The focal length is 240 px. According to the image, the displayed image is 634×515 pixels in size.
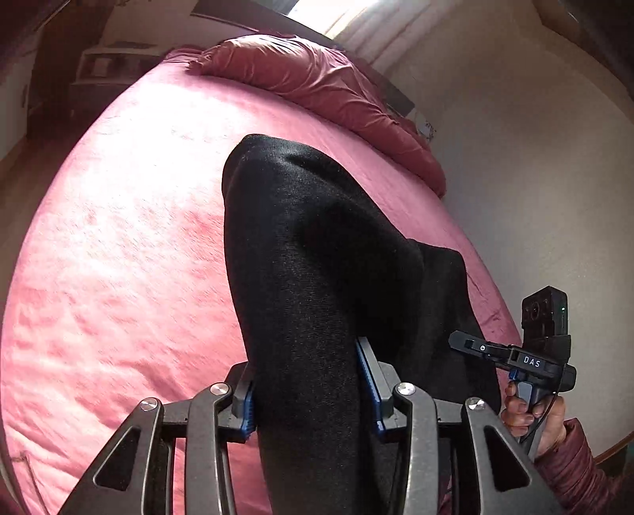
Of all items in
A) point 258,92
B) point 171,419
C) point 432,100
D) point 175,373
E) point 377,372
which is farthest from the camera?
point 432,100

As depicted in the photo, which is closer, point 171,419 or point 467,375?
point 171,419

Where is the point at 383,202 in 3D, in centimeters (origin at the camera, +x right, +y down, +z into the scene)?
(19.0, -19.5, 59.9)

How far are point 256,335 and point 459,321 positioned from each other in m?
0.213

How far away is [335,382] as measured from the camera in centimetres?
9.2

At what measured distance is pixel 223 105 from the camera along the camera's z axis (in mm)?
456

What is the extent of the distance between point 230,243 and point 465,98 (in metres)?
2.825

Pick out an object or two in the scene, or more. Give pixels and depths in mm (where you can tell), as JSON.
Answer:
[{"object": "pale wall", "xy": [535, 178]}, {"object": "rumpled red duvet", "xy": [317, 83], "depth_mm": 732}, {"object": "pink bed", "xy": [119, 246], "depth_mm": 180}, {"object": "black pants", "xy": [317, 252], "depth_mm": 113}]

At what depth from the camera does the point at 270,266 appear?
0.333 feet

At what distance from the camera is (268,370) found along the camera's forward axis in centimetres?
9.1

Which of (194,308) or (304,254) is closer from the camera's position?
(304,254)

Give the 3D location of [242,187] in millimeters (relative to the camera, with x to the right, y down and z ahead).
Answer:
(-33, -43, 110)

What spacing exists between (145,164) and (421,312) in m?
0.365

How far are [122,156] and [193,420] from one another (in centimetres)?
35.1

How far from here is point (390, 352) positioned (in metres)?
0.160

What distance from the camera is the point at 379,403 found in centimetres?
7.7

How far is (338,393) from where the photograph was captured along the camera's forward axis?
3.56 inches

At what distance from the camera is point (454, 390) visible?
17.3cm
